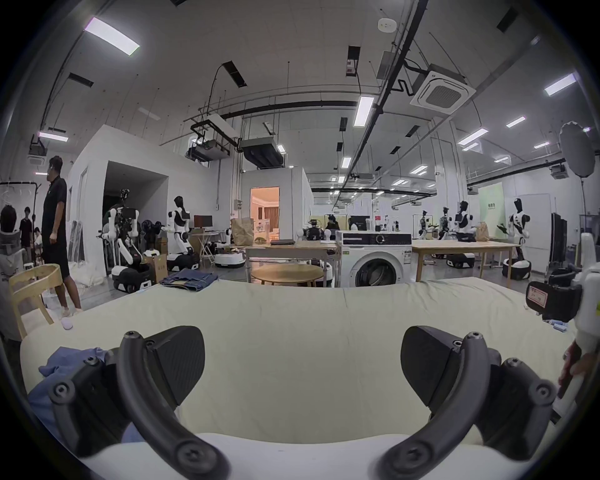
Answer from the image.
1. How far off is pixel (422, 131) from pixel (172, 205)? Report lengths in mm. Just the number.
9723
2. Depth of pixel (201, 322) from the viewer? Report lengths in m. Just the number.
0.482
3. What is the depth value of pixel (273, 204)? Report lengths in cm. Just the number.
685.3
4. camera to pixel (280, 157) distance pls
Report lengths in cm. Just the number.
591.8
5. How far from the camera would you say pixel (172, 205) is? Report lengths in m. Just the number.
4.044
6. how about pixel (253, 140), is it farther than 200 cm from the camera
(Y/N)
Y
